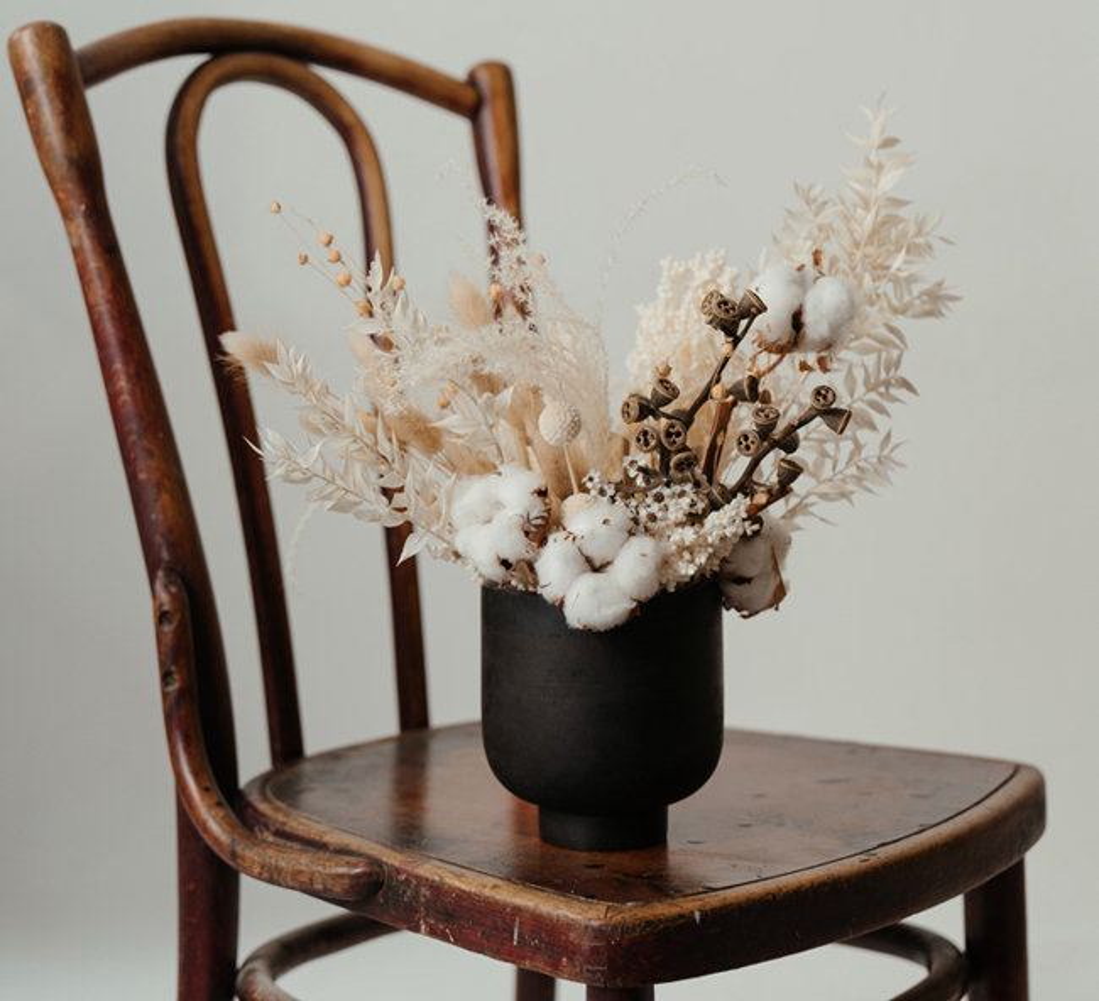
Q: What does the matte black ceramic vase at (602, 712) measure across?
A: That'd be about 0.125 m.
Q: length the dried flower arrangement at (675, 442) please
A: Looks like 0.317 m.
Q: Compute the real length of the vase pedestal foot at (602, 829).
A: It comes to about 0.061 m.
